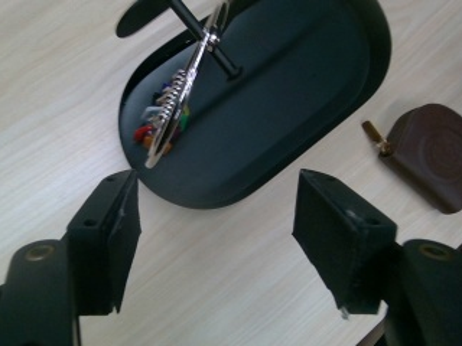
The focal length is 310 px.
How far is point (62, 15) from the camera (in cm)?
28.9
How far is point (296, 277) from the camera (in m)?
0.317
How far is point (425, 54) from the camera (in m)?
0.352
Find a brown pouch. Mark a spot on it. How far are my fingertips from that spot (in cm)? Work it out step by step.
Where the fingertips would meet: pixel (214, 194), depth ≈ 11.4 cm
Brown pouch: pixel (435, 149), depth ≈ 31.8 cm
Ahead = object depth - fingertip depth = 31.8 - 11.4 = 20.4 cm
Right of the fingertips ≈ 24.4 cm
Down from the fingertips ≈ -3.2 cm
Distance = sqrt(ahead^2 + right^2 + down^2) = sqrt(20.4^2 + 24.4^2 + (-3.2)^2) = 32.0 cm
